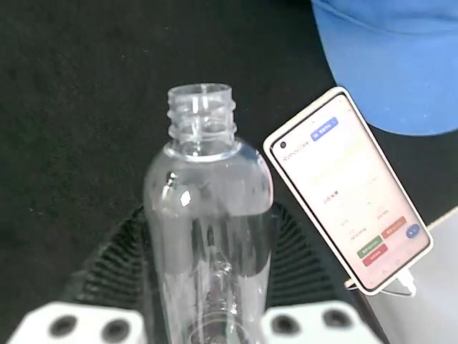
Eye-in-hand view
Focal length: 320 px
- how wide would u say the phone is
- 0.075 m
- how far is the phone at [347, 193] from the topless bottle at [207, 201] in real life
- 0.176 m
